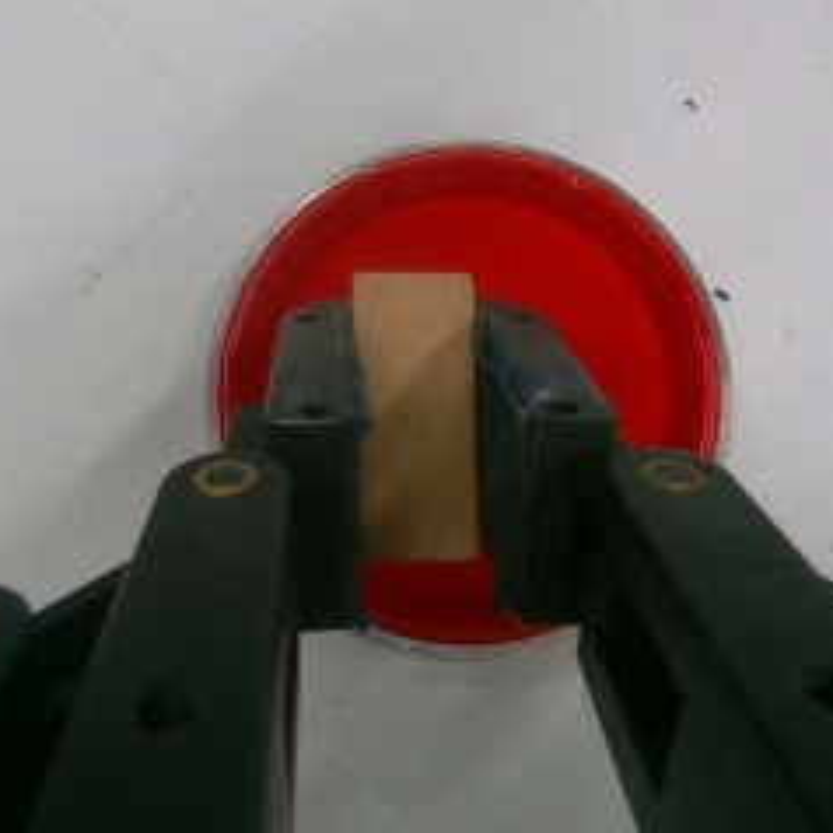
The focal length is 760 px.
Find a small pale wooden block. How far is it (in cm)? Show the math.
Location: (411, 306)
Endpoints: (414, 274), (414, 558)
Size in pixels = 558 − 274 = 284 px
True size ≈ 3.8 cm
Distance = focal length × true size ÷ size in pixels = 760 × 3.8 ÷ 284 = 10.2 cm
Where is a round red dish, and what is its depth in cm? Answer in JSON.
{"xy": [495, 211], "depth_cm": 11.9}
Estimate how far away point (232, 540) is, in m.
0.07
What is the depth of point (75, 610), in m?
0.07
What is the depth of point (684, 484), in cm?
7.6
